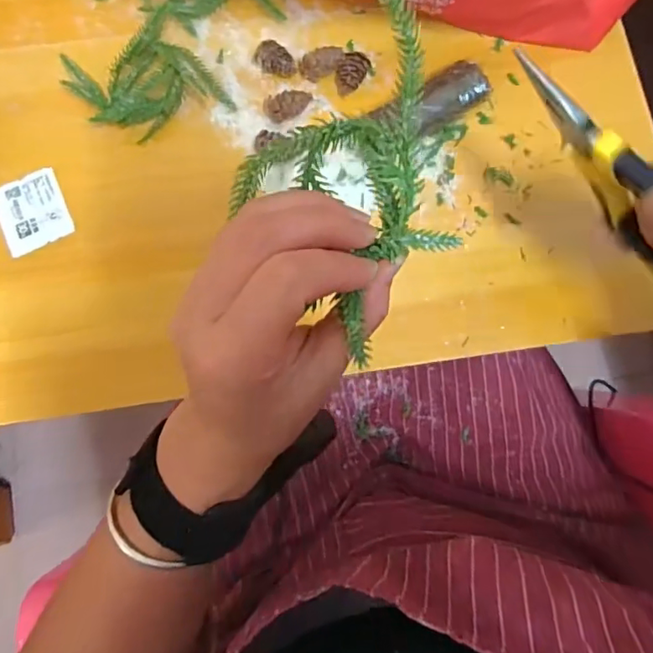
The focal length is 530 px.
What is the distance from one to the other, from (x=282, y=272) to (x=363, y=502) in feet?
1.04

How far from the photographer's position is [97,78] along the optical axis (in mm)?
412

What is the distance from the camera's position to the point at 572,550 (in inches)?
15.89

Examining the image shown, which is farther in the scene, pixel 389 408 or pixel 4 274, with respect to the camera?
pixel 389 408

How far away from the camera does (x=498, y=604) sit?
0.845 ft

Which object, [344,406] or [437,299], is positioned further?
[344,406]

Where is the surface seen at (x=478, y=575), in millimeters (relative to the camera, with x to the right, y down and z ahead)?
(73, 115, 274)

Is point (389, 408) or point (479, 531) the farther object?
point (389, 408)

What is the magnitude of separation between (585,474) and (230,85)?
41.9cm

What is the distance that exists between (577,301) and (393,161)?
0.25 meters

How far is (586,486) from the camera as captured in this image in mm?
428

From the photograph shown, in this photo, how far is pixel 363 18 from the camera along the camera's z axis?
0.42m

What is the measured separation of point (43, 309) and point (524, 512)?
1.254ft

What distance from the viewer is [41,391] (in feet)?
1.32

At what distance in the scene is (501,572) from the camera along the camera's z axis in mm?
273

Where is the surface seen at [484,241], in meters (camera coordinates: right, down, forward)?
(0.121, -0.068, 0.398)

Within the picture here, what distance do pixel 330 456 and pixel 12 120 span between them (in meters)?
0.37

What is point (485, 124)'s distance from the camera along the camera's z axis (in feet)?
1.34

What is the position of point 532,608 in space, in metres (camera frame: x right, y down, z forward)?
(0.091, 0.120, 0.253)

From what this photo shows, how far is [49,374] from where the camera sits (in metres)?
0.40

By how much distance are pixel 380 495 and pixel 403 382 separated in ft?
0.29
